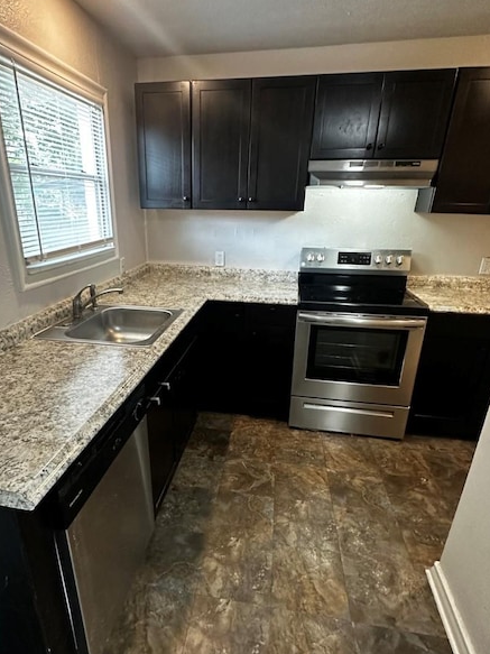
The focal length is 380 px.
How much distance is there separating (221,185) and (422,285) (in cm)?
165

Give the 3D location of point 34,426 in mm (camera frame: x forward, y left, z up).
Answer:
(985, 596, -284)

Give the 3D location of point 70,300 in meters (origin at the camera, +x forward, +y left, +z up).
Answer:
(2.01, 0.98, 0.14)

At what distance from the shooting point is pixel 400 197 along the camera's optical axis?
2.88m

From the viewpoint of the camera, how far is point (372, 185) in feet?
8.48

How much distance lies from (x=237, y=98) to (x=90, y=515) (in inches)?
101

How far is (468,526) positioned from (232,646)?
3.22 feet

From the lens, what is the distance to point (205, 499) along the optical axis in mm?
2008

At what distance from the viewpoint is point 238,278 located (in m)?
3.11

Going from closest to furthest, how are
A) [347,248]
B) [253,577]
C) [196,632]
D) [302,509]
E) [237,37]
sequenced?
[196,632], [253,577], [302,509], [237,37], [347,248]

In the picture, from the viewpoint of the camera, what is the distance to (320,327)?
2531 millimetres

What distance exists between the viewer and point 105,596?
1.19 meters

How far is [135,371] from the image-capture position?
4.40 ft

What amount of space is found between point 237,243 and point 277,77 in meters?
1.10

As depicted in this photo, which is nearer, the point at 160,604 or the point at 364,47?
the point at 160,604

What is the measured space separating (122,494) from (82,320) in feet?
3.37

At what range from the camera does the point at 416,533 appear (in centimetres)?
191

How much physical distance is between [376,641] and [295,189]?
8.07 feet

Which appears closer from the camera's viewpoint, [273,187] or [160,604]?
[160,604]

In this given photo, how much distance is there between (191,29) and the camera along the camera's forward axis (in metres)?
2.39

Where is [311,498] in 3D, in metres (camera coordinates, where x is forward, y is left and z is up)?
(2.08, -0.36, -0.96)

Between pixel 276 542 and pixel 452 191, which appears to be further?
pixel 452 191

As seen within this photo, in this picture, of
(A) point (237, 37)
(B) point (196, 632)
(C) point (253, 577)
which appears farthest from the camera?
(A) point (237, 37)
